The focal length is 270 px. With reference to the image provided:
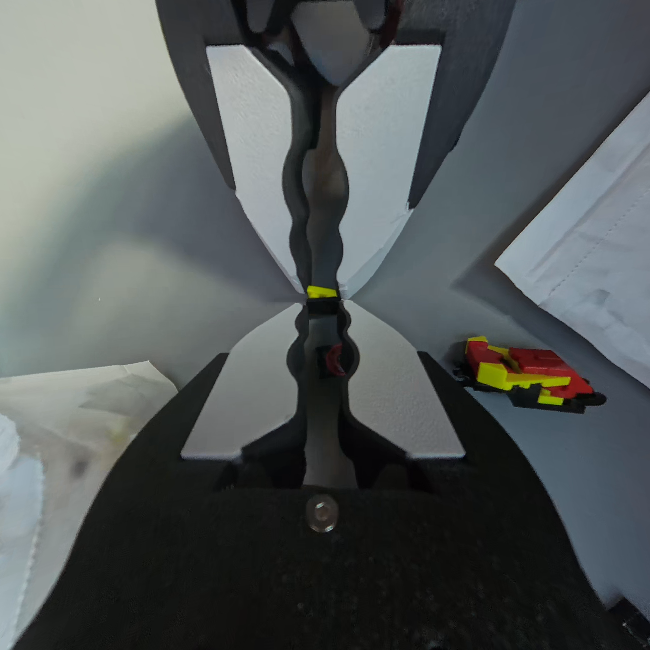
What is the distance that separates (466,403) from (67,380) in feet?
0.490

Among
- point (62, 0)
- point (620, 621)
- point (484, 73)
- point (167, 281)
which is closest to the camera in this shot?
point (484, 73)

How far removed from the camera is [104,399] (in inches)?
4.57

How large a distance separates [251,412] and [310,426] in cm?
7.3

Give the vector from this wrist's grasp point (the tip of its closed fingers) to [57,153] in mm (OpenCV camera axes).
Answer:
(-201, -120, 61)

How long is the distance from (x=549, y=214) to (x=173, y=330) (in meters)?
0.202

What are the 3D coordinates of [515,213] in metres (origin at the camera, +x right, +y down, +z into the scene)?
(0.097, -0.057, 0.138)

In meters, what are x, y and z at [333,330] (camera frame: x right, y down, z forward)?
(0.005, 0.003, 0.146)

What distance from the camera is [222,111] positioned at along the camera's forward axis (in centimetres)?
9.1

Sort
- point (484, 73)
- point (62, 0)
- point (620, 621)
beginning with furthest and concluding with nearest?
point (62, 0) → point (620, 621) → point (484, 73)

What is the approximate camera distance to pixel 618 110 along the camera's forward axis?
0.137 meters

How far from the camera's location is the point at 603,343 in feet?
0.369

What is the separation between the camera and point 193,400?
0.077 m

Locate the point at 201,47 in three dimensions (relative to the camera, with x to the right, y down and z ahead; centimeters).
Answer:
(-3.7, -8.3, 8.1)

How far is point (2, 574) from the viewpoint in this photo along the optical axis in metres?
0.067

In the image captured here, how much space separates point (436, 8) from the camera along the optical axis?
6.5cm

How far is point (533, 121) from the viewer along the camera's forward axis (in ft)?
0.471

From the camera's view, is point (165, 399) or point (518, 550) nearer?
point (518, 550)

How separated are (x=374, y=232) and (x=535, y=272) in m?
0.075

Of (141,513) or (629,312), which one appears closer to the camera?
(141,513)

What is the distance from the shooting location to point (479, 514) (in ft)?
0.173

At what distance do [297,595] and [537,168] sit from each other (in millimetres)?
193

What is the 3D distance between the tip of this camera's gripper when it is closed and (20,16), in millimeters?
388

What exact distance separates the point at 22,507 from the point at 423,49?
0.158m

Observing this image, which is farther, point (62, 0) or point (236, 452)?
point (62, 0)

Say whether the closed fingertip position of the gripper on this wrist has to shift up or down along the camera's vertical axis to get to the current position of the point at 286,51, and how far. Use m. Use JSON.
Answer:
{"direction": "up", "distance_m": 0.081}

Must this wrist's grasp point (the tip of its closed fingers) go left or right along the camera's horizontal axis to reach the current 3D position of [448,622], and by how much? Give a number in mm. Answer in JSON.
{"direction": "right", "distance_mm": 18}
